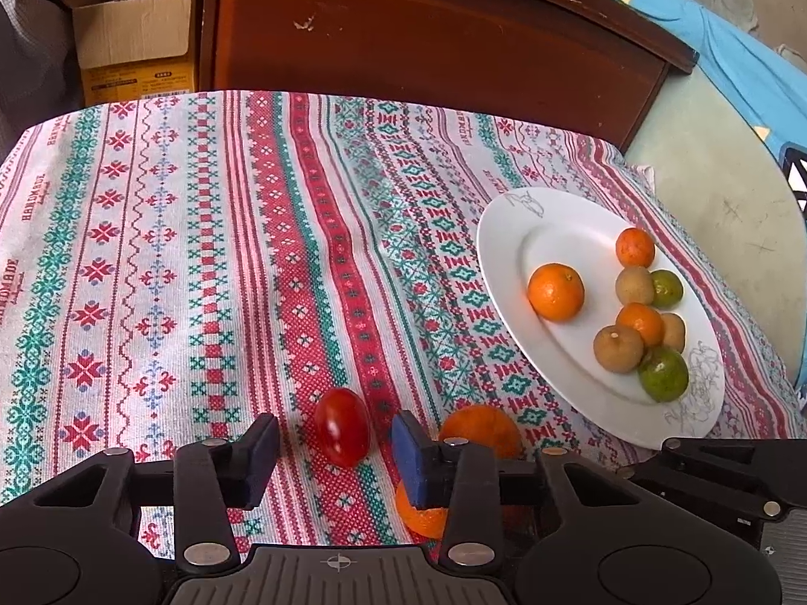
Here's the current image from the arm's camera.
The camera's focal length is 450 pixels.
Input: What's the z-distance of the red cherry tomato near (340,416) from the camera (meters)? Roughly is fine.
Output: 0.16 meters
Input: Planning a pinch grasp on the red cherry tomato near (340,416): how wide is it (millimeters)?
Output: 20 millimeters
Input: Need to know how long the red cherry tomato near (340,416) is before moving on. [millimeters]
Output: 30 millimeters
